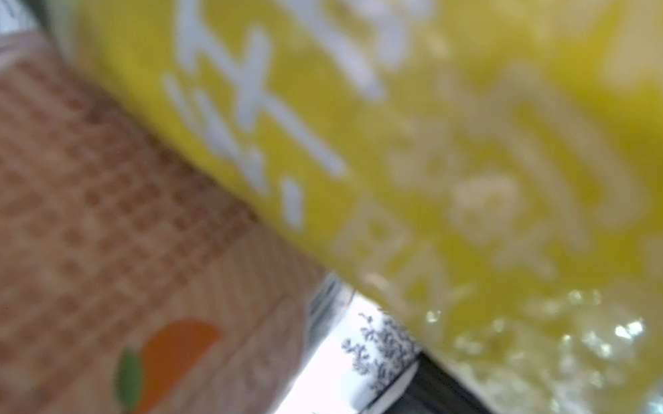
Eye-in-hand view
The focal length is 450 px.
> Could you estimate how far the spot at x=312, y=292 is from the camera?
about 7.5 centimetres
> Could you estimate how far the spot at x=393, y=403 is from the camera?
about 9.6 centimetres
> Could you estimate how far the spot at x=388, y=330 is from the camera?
about 10.1 centimetres
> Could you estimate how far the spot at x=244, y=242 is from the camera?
about 6.5 centimetres
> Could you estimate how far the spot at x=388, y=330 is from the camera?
about 10.1 centimetres
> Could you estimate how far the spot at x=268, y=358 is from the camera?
about 6.9 centimetres
